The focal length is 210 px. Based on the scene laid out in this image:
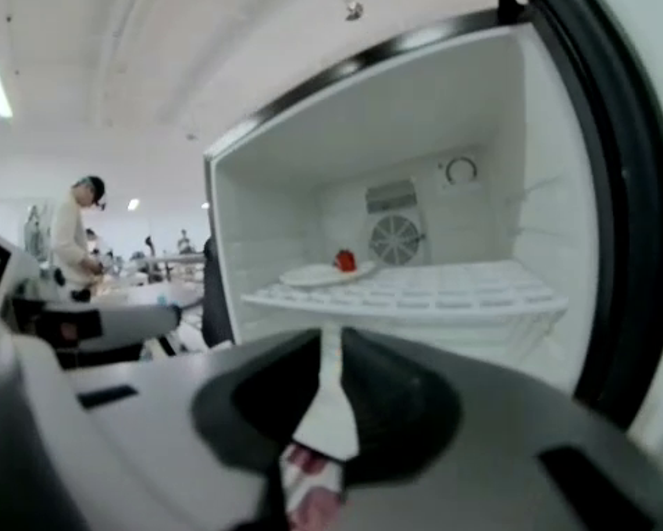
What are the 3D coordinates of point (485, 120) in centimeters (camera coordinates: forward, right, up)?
(16.7, 17.6, 15.5)

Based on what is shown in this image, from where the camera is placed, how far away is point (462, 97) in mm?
139

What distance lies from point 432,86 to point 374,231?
0.246m

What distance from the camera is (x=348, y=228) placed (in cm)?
38.8

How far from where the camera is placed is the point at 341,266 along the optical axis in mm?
325

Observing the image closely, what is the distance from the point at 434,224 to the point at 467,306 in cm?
19.5

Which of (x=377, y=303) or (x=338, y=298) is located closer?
(x=377, y=303)

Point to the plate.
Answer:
(324,274)

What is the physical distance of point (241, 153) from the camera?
0.739 ft

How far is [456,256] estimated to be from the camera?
0.993 ft

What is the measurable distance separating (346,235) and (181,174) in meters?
3.727

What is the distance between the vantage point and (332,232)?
1.334 ft

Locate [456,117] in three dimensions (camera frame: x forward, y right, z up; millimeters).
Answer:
(173, 140, 156)

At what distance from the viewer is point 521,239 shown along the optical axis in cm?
19.1

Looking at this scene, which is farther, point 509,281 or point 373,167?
point 373,167

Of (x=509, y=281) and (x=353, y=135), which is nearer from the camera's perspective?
(x=509, y=281)

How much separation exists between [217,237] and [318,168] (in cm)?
18.6

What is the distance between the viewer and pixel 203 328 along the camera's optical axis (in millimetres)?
1077
